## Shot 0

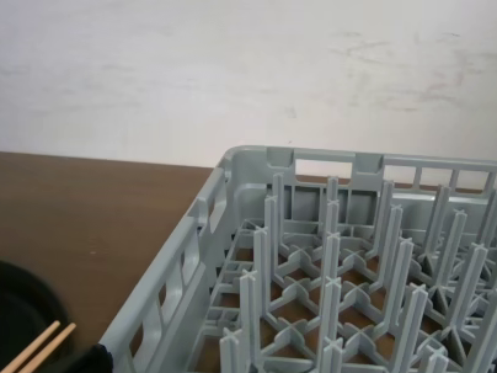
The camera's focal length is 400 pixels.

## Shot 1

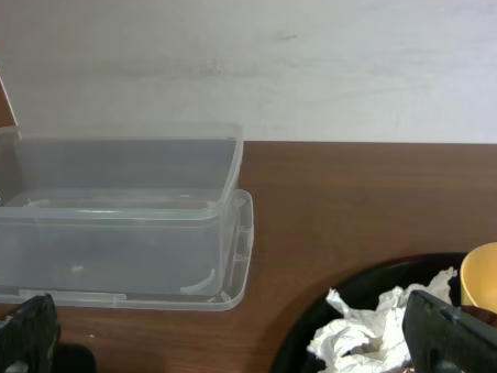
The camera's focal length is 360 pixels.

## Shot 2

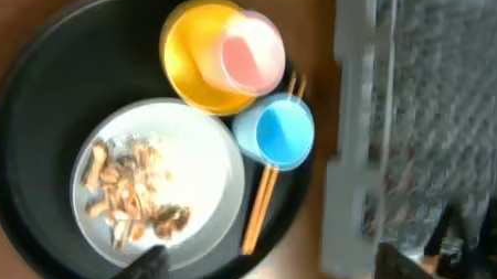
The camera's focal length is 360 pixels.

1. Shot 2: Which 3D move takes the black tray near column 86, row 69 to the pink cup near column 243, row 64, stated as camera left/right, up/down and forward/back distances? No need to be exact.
Right by 16 centimetres, up by 0 centimetres, back by 0 centimetres
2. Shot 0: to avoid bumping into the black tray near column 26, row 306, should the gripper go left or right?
Right
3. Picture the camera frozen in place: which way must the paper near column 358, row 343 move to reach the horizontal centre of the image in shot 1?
Left
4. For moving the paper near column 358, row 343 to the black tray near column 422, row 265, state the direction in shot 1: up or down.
Up
